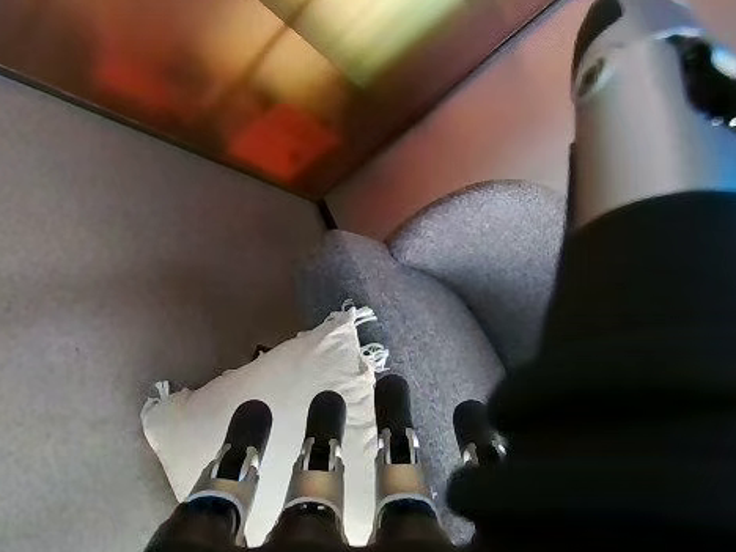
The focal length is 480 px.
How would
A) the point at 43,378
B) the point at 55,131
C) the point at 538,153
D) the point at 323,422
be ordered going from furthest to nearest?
1. the point at 538,153
2. the point at 55,131
3. the point at 43,378
4. the point at 323,422

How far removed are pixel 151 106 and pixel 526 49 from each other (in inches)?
41.56

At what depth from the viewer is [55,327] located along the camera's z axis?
2.497ft

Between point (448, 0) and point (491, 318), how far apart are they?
84.2 cm

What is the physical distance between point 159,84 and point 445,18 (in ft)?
2.521

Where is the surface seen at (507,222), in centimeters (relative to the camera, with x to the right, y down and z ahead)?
(31.8, -12.0, 111.7)

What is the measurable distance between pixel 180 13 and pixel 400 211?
2.819ft

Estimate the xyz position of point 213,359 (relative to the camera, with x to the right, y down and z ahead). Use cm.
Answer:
(-31.5, 17.2, 98.2)

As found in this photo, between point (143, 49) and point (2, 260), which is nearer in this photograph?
point (2, 260)

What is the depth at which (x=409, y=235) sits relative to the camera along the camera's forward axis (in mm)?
1000

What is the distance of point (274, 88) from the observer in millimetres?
1301

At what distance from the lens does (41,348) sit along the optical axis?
2.383 ft

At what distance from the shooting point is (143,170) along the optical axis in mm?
1118

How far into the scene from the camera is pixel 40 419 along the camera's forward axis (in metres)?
0.673

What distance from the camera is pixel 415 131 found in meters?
1.625

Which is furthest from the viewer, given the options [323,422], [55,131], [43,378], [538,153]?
[538,153]

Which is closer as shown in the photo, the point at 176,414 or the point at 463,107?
the point at 176,414

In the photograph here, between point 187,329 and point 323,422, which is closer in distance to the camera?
point 323,422

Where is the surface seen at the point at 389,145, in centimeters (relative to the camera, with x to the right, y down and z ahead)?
(7.3, -44.4, 167.4)

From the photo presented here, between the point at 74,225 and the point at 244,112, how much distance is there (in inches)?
23.45

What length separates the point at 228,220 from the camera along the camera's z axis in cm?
127.2

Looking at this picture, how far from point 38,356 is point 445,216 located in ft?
2.461

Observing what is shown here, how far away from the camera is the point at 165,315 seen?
946 millimetres
